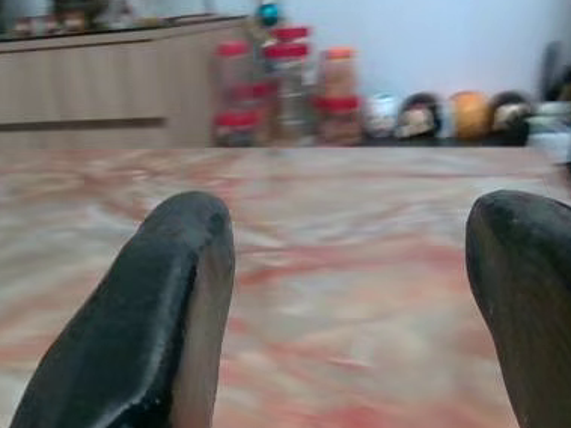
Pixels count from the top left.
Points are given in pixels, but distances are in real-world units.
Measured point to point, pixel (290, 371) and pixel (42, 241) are 34.9 cm apart.
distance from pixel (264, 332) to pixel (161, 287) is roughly 35.9 cm
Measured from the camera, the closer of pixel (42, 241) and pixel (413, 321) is pixel (413, 321).
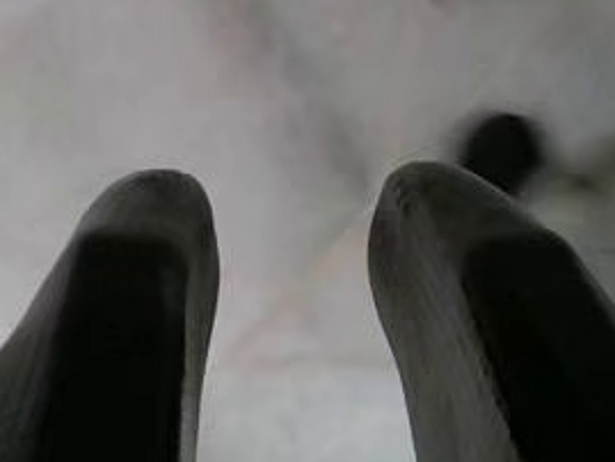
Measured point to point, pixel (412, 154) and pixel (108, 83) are 22.1 cm apart.
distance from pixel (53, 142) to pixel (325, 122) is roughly 19.8 cm
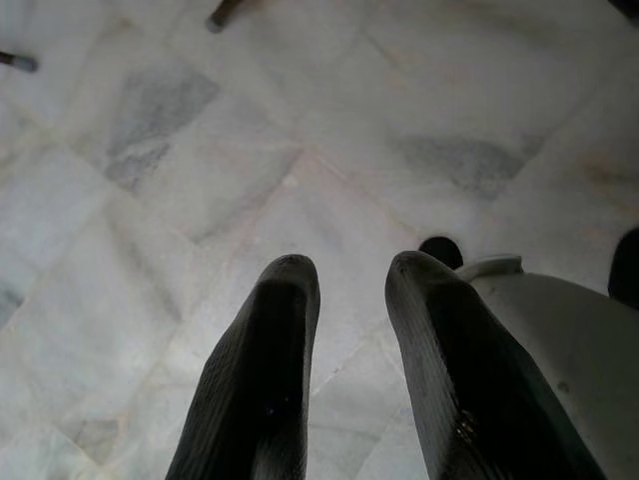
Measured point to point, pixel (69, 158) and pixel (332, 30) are 53.0 cm apart.
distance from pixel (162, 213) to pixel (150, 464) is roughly 45.5 cm
